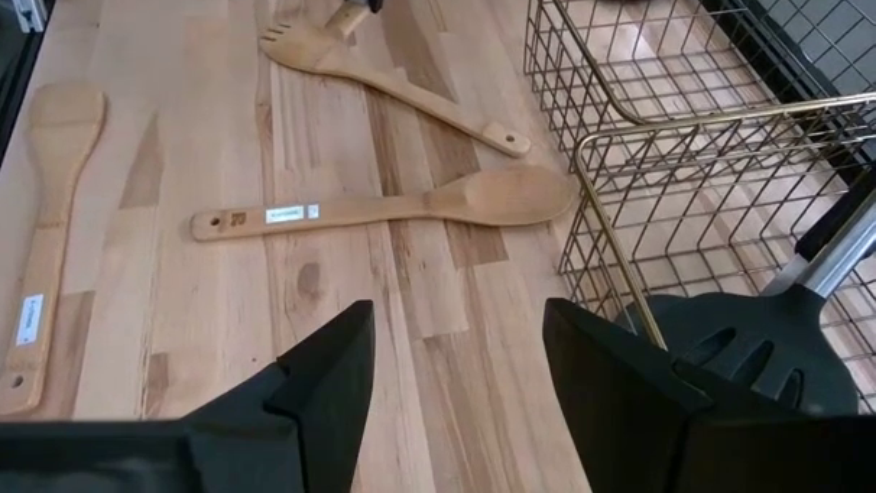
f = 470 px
(1) Tell me the gap between the fingertips and the white sticker at [29, 321]. In cm, please.
Solution: about 35.7 cm
